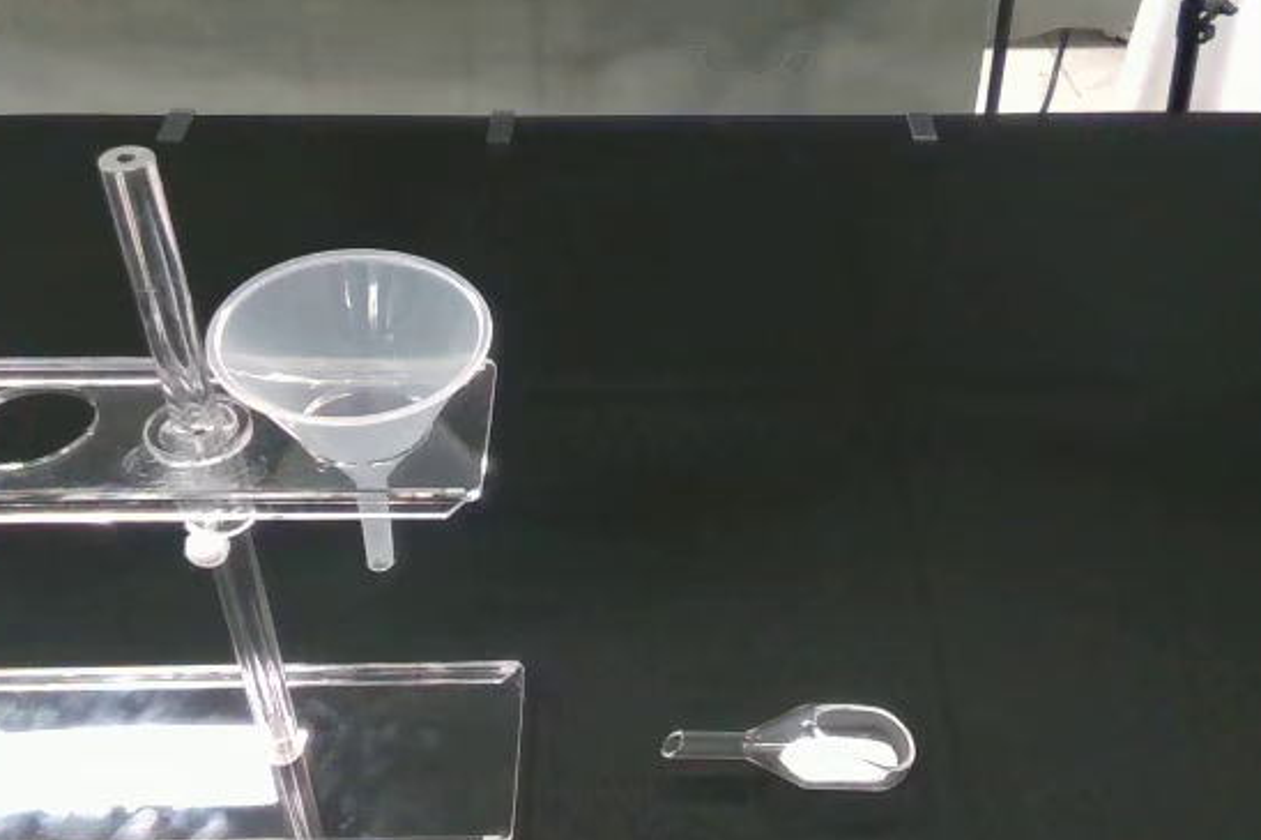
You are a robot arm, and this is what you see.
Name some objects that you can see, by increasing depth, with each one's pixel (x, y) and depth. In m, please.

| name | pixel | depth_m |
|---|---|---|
| clear plastic funnel | [357, 353] | 0.488 |
| clear plastic scoop | [813, 746] | 0.593 |

